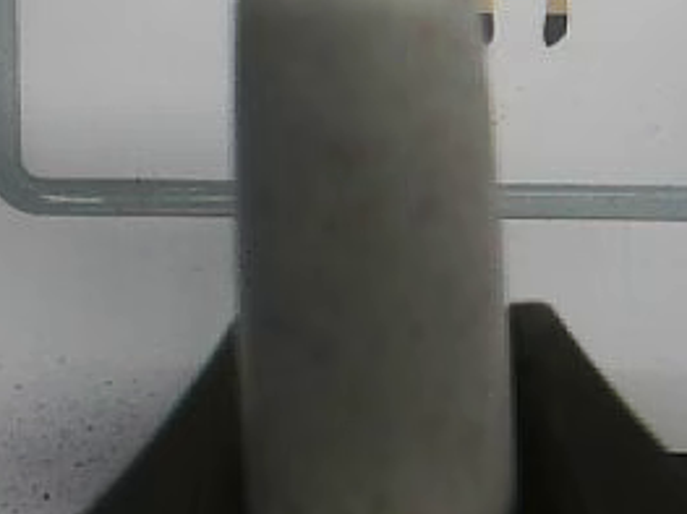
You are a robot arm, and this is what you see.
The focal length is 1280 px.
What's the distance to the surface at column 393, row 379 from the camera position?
roughly 3.5 inches
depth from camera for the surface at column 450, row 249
roughly 3.5 inches
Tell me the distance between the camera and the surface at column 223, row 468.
roughly 3.8 inches
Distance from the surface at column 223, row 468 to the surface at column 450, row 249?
roughly 0.9 inches
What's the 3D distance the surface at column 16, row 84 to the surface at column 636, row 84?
roughly 5.2 inches
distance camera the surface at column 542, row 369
roughly 4.2 inches
